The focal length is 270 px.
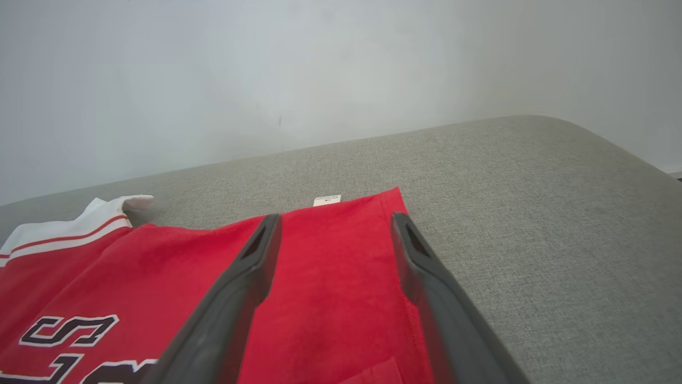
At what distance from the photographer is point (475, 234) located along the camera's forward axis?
0.198m

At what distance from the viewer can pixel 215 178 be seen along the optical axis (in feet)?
1.086

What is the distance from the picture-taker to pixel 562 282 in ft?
0.521

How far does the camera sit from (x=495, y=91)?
0.498 meters

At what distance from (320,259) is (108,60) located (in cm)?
54.1

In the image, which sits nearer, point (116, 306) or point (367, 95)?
point (116, 306)

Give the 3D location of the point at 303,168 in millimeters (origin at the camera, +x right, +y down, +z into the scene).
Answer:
(-44, -27, 324)

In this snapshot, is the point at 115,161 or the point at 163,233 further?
the point at 115,161

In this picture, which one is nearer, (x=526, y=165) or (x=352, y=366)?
(x=352, y=366)

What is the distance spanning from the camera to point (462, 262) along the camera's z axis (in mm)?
181

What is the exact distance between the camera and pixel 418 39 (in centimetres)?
45.9

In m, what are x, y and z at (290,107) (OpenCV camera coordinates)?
(-0.093, -0.154, 0.513)

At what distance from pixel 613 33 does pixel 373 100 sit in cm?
41.4

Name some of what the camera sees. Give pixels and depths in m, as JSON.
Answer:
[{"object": "red hem", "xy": [383, 199], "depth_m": 0.233}]

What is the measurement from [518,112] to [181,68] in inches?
24.05

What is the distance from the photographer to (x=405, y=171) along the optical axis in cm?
28.3

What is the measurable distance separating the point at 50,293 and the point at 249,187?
18.3 cm

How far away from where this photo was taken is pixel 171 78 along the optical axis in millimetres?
485
